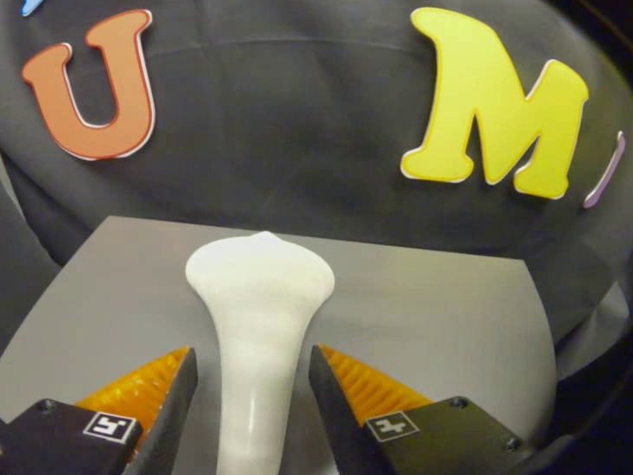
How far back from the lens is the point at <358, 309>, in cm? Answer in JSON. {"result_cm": 18.2}
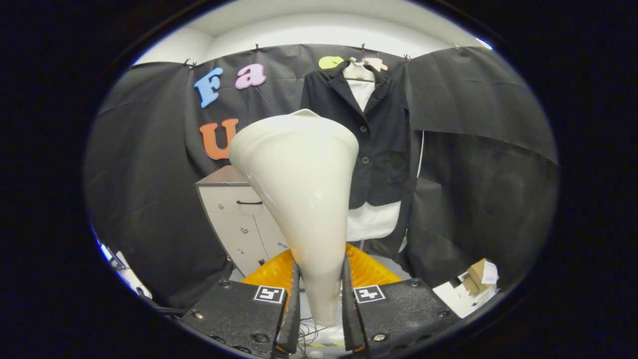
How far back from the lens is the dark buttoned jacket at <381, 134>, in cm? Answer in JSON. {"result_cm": 53.8}
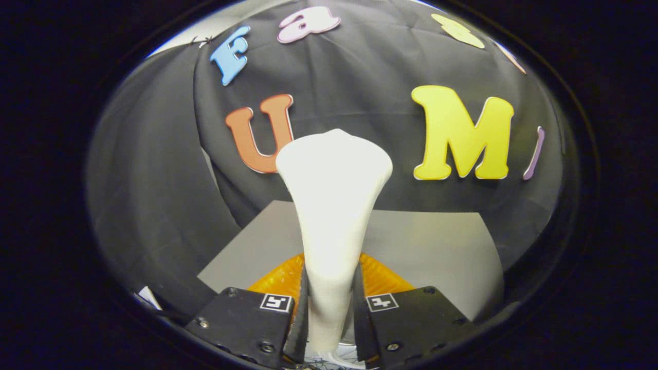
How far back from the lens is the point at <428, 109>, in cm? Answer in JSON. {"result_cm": 32.3}
